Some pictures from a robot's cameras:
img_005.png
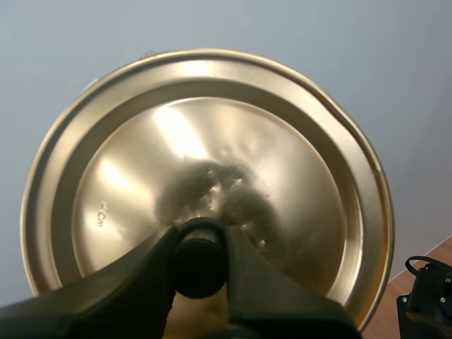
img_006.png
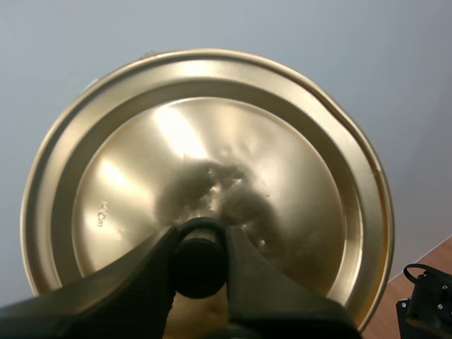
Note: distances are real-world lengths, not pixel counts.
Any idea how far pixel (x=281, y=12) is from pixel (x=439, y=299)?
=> 36.7 centimetres
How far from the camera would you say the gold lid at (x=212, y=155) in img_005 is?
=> 14.9 centimetres
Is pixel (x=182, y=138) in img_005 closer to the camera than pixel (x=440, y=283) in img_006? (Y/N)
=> Y
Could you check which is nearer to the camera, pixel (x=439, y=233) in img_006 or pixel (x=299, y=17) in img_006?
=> Pixel (x=299, y=17) in img_006
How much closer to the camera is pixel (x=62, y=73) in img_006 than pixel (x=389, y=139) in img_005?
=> 12.8 centimetres
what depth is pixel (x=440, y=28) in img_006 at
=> 36.6 centimetres
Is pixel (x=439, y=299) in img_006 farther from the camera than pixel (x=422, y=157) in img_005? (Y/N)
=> N
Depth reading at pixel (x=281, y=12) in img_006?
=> 31.6 centimetres
